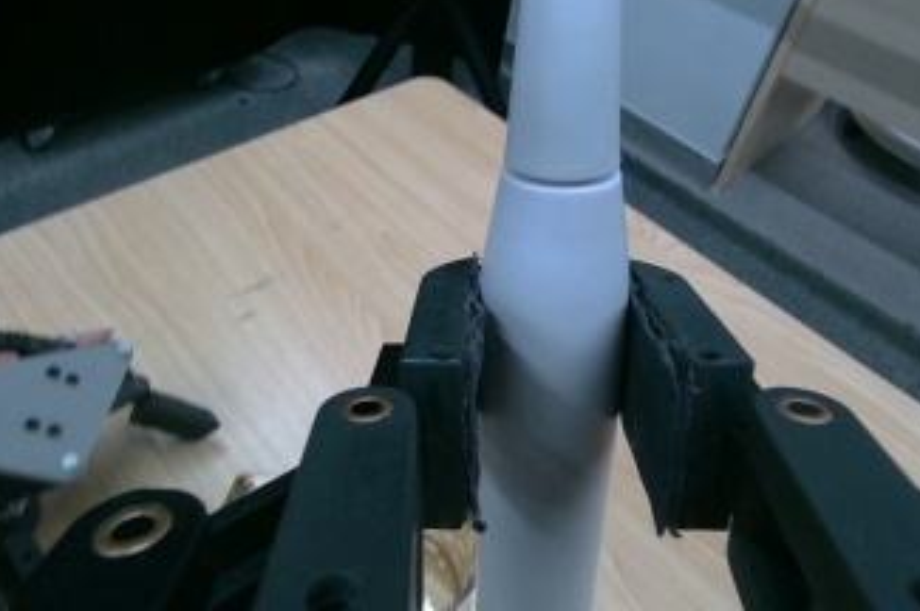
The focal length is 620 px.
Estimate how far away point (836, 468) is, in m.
0.060
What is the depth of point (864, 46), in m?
1.171
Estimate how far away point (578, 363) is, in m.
0.092
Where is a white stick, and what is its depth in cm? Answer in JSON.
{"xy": [556, 255], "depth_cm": 8.7}
